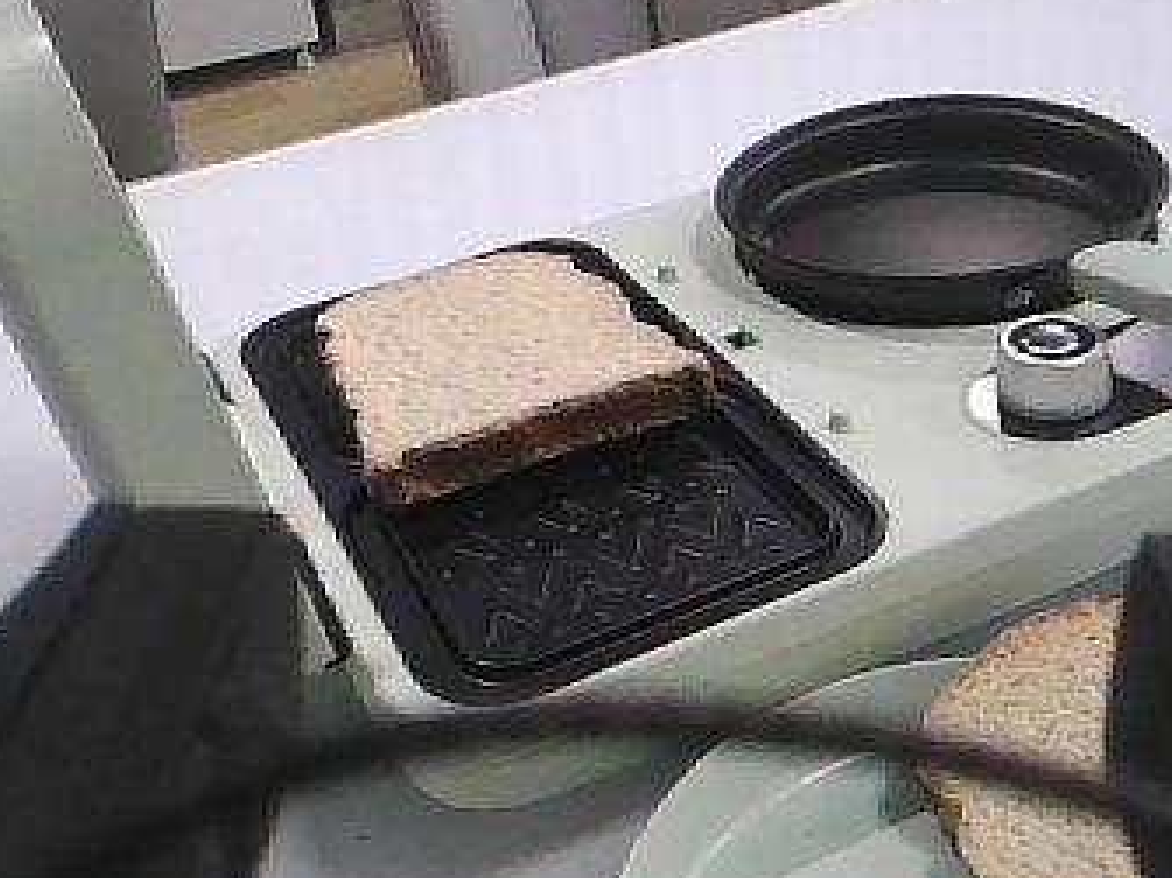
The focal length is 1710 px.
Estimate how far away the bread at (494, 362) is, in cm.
54.7
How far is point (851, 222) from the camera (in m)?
0.656
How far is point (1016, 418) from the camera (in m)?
0.507
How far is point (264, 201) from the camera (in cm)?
87.8
